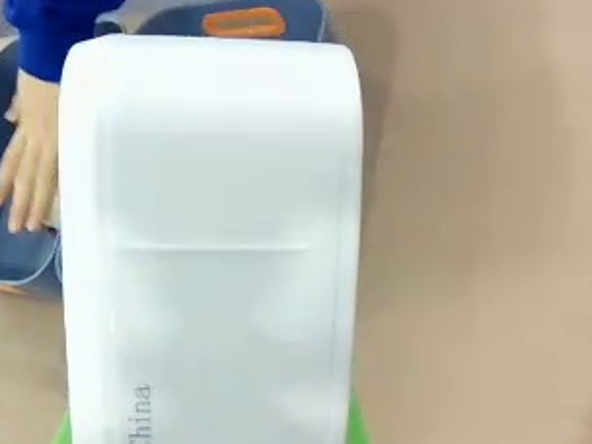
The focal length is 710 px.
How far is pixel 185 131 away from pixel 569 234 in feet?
1.473

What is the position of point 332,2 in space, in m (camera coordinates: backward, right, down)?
(-0.669, 0.039, -0.213)

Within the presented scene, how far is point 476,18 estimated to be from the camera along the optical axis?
0.595m

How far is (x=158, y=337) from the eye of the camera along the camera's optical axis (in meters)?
0.103

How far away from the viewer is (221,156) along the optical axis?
0.099 metres

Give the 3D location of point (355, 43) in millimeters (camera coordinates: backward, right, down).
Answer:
(-638, 57, -163)

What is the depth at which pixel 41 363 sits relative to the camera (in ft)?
2.095

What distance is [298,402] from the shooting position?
10.8cm

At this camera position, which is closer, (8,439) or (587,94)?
(587,94)

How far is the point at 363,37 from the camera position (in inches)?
25.10

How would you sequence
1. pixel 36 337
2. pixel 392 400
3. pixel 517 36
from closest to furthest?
pixel 392 400, pixel 517 36, pixel 36 337

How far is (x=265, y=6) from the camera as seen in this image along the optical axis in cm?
58.9

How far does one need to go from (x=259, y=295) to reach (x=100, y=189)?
0.028 meters

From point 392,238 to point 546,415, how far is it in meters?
0.181

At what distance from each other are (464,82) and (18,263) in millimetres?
476

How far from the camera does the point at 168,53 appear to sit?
0.099 metres

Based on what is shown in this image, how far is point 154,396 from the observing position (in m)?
0.105

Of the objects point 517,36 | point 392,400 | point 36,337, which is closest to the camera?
point 392,400

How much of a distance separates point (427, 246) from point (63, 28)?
0.349m

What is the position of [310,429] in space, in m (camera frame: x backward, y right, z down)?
(-0.109, 0.003, 0.033)

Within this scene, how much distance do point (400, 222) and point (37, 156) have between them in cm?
31.9

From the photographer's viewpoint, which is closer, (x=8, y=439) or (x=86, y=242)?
(x=86, y=242)

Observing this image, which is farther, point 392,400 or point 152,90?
point 392,400
